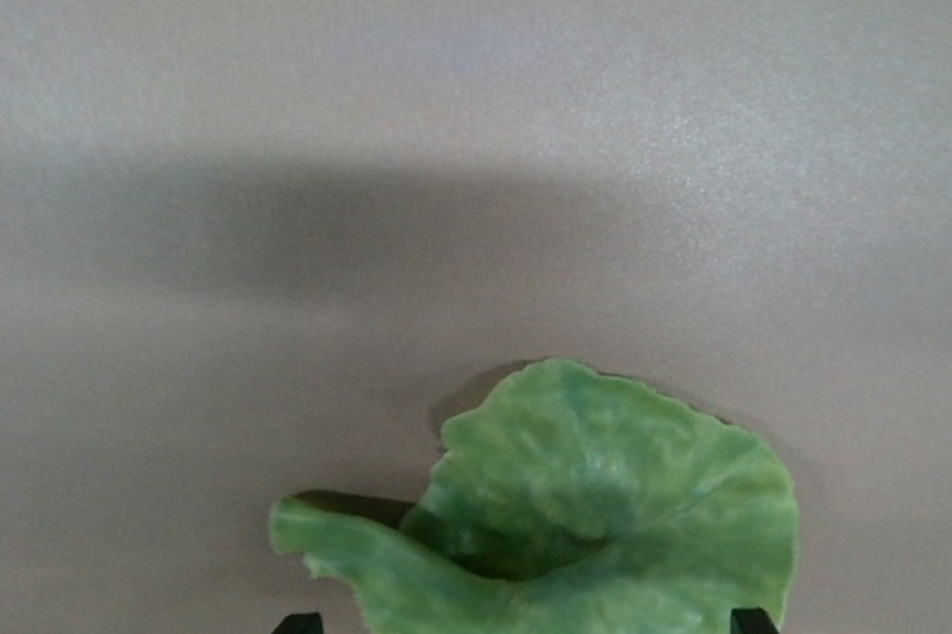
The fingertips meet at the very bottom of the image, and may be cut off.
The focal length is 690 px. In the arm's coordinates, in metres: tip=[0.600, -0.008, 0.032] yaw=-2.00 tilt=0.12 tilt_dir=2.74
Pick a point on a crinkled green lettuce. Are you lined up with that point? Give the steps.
Crinkled green lettuce: at (583, 540)
Going straight down, the gripper lands at: (535, 553)
Error right in the image ≈ 0.015 m
Error up in the image ≈ 0.004 m
Image right, in the arm's axes = (cos(yaw), sin(yaw)) = (cos(-2.00), sin(-2.00)) = (-0.416, -0.909)
Image up, in the arm's axes = (-sin(yaw), cos(yaw)) = (0.909, -0.416)
Move = error right × image right + error up × image up = 0.015 × (-0.416, -0.909) + 0.004 × (0.909, -0.416) = (-0.003, -0.015) m
Goal = tip + move = (0.600, -0.008) + (-0.003, -0.015) = (0.597, -0.023) m
Distance to move = √((-0.003)² + (-0.015)²) = 0.015 m
Lined up (within 0.02 m)? 0.015 < 0.02, so yes
